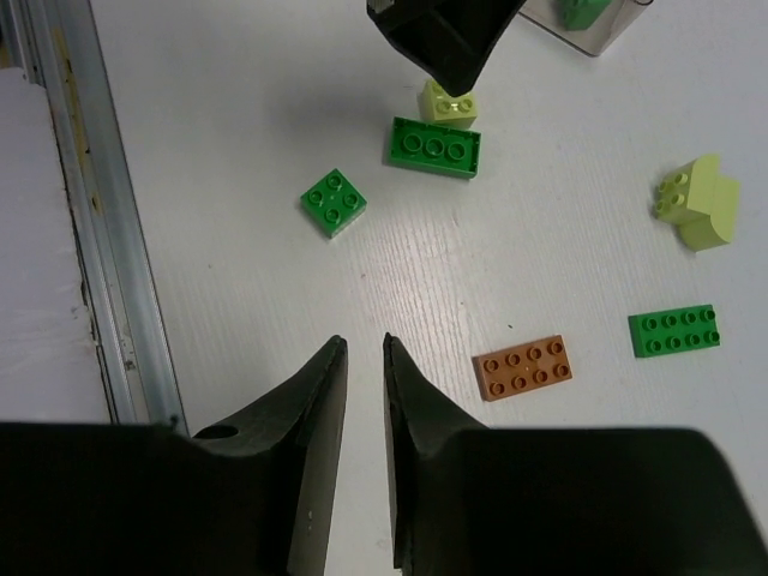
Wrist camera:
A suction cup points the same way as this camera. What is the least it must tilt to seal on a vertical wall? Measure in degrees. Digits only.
80

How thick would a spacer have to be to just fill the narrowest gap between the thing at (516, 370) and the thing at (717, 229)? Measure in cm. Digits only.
12.7

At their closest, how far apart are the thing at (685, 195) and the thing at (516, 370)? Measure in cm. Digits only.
12.2

